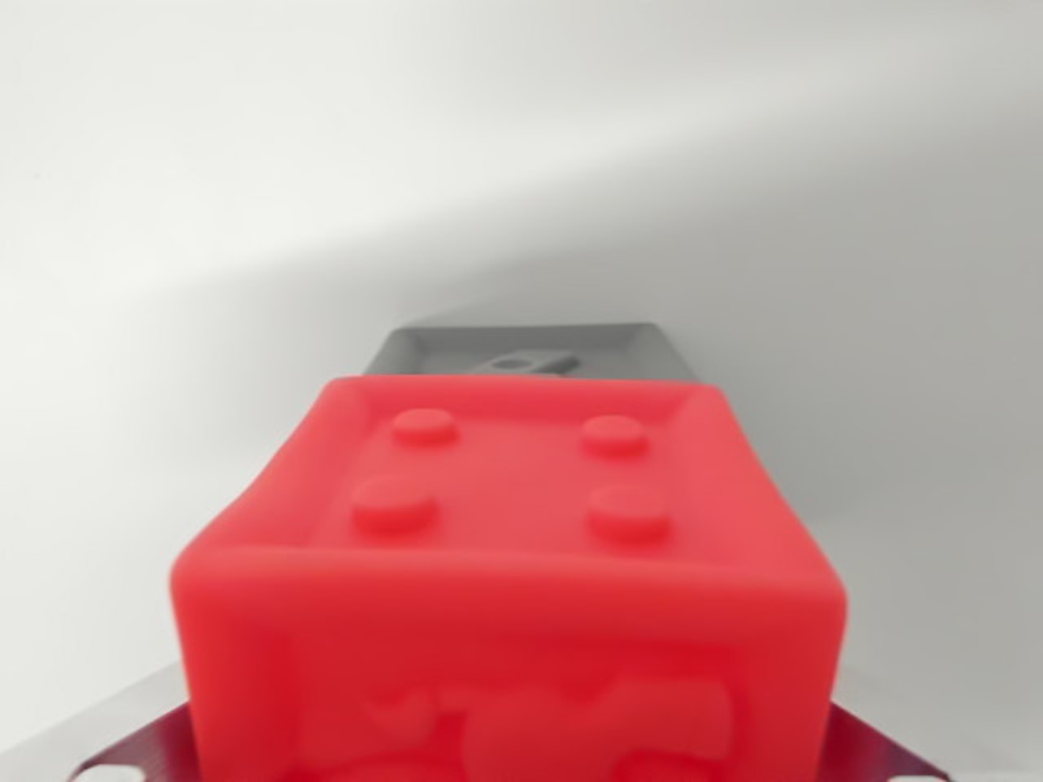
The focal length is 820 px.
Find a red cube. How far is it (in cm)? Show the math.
Pixel: (479, 579)
Edge pixels: (173, 579), (836, 579)
Apparent span = 836 − 173 = 663 px
Actual span ≈ 5.5 cm
Distance from the camera = focal length × actual span / apparent span = 820 × 5.5 / 663 = 6.8 cm
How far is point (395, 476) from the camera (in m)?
0.078
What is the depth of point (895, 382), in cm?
16.5
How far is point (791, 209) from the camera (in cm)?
15.6
